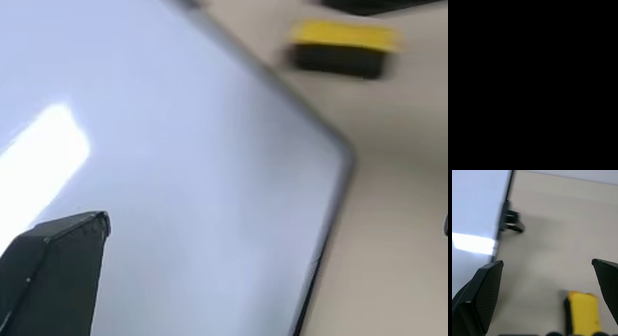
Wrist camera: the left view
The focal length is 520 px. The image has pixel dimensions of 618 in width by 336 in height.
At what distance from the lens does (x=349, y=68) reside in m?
0.36

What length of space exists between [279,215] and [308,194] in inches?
0.98

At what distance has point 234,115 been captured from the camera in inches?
9.43

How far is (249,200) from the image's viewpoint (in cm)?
22.0

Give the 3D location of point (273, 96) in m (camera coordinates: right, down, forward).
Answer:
(0.025, -0.036, 0.262)

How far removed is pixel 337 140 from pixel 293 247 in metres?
0.08

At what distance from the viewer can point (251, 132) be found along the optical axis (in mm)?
240

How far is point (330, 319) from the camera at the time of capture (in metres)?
0.21

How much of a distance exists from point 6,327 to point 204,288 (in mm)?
130

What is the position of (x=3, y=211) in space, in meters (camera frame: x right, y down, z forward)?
(-0.069, 0.014, 0.162)

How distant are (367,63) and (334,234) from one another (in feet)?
0.52

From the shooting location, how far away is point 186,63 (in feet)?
0.78

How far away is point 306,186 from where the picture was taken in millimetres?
243

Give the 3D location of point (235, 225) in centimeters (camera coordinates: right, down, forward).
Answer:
(0.5, 2.3, 20.9)

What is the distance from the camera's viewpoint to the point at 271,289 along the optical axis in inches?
8.04

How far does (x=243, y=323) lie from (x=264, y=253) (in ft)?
0.11

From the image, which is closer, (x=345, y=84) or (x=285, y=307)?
(x=285, y=307)

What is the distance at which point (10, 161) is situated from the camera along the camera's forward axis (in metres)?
0.17

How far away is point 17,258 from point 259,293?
13.9 cm
